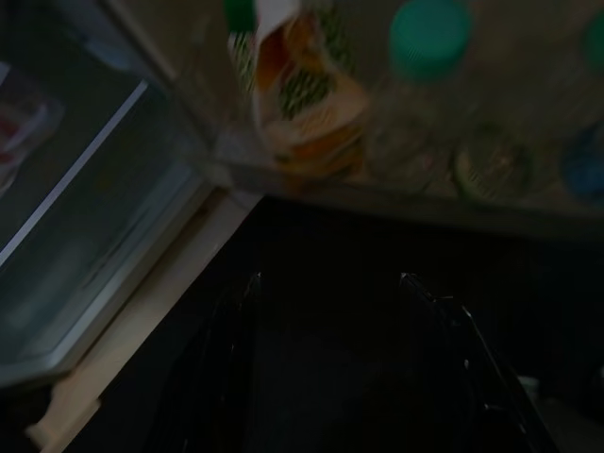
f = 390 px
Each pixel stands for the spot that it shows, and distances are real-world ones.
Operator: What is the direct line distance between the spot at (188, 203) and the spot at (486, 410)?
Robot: Roughly 62.7 cm
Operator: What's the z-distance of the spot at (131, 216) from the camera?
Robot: Roughly 59.6 cm
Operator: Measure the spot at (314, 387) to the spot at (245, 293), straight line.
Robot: Roughly 58.3 cm
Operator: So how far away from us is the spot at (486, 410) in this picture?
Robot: Roughly 6.8 cm
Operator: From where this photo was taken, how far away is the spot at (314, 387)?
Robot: Roughly 62.4 cm
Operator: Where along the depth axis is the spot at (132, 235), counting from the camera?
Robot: Roughly 61.1 cm
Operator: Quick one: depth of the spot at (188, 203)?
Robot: Roughly 64.8 cm
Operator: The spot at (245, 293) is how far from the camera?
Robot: Roughly 9.6 cm
